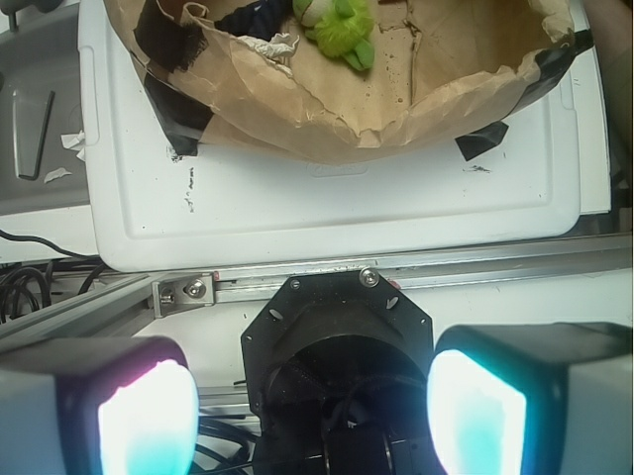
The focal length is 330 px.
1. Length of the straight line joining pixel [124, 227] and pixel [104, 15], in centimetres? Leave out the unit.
19.4
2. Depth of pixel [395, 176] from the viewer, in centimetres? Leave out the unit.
27.0
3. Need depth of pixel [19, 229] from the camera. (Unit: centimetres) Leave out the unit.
28.0
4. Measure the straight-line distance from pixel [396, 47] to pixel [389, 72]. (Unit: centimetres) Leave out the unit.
2.3
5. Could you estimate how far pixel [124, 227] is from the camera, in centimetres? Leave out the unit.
27.1
